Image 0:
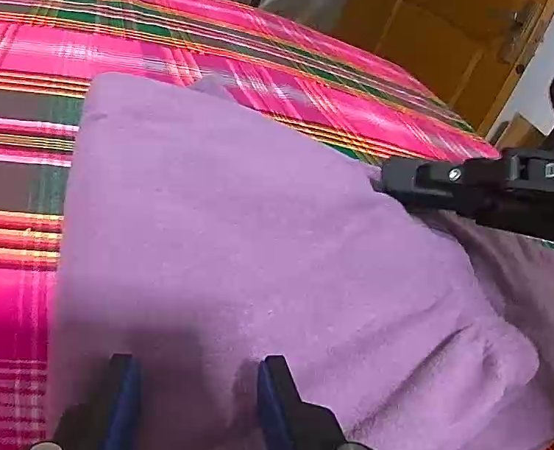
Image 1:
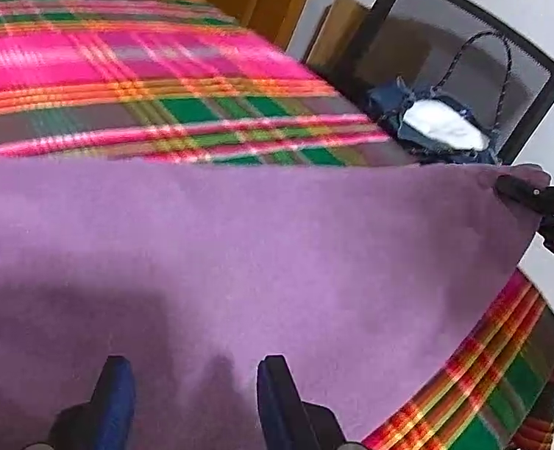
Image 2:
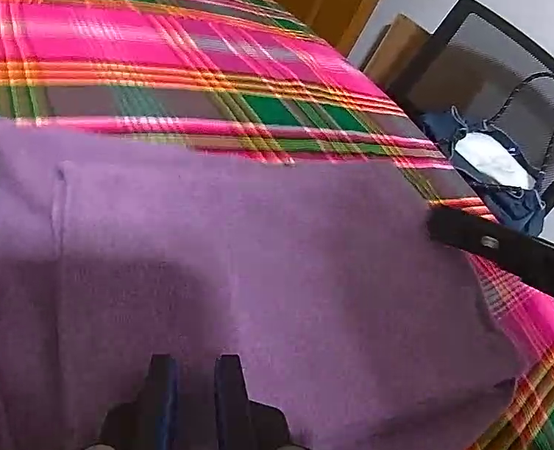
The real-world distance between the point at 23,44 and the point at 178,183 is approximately one hundred seventy-three millimetres.
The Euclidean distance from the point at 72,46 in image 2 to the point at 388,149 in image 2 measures two hundred fifty-five millimetres.
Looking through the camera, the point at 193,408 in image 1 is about one hundred forty-three millimetres away.
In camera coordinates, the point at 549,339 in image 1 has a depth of two hundred ninety-five millimetres.
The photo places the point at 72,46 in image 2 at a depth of two hundred sixty-three millimetres.
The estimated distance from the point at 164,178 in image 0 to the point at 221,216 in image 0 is twenty-seven millimetres.
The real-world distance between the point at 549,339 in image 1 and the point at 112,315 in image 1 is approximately three hundred twelve millimetres.
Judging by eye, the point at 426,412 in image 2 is one hundred sixty-five millimetres from the camera.
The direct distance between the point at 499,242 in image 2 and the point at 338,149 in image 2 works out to one hundred forty-eight millimetres.
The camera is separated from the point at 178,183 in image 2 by one hundred seventy-four millimetres.
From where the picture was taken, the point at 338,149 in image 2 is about three hundred nineteen millimetres away.
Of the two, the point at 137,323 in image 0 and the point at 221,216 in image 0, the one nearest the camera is the point at 137,323 in image 0.
